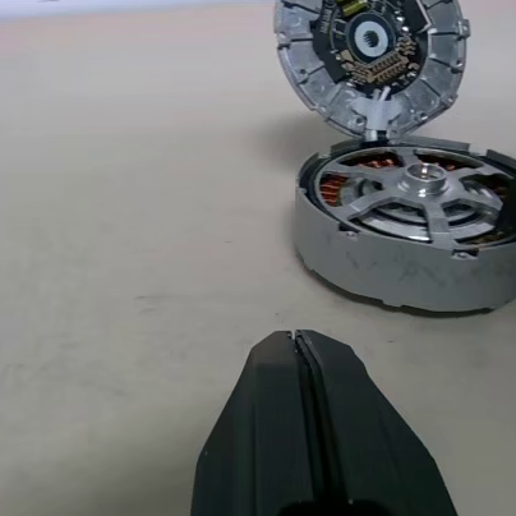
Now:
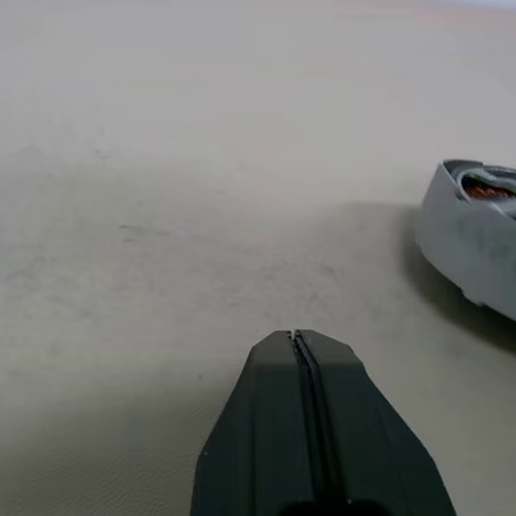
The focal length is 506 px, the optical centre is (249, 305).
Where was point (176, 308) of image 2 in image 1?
[199, 370]
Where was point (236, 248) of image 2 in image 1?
[247, 298]
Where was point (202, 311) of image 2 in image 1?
[223, 368]
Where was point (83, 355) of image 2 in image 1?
[119, 434]
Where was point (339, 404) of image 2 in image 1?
on the gripper
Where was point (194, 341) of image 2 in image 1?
[219, 400]
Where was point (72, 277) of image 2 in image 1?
[99, 358]
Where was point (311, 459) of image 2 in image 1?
on the gripper
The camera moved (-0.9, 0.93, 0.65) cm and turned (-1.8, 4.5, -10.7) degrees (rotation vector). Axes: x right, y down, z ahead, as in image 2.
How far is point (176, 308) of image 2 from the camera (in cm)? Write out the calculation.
In image 1: (199, 370)
Lens distortion: small
Corrected for the turn = (199, 370) rotated by (1.8, -4.5, 10.7) degrees = (149, 340)
Disparity in y = 340 - 308 = 32 px
Pixels from centre = 340 - 305 = 35 px
Depth = (focal length · move down - pixels from centre · move ahead) / disparity = (506 · 0.93 - 35 · 0.65) / 32 = (470.58 - 22.75) / 32 = 447.83 / 32 = 14.0 cm
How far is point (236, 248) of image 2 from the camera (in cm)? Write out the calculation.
In image 1: (247, 298)
Lens distortion: small
Corrected for the turn = (247, 298) rotated by (1.8, -4.5, 10.7) degrees = (210, 278)
Disparity in y = 278 - 248 = 30 px
Pixels from centre = 278 - 305 = -27 px
Depth = (focal length · move down - pixels from centre · move ahead) / disparity = (506 · 0.93 - (-27) · 0.65) / 30 = (470.58 - (-17.55)) / 30 = 488.13 / 30 = 16.3 cm
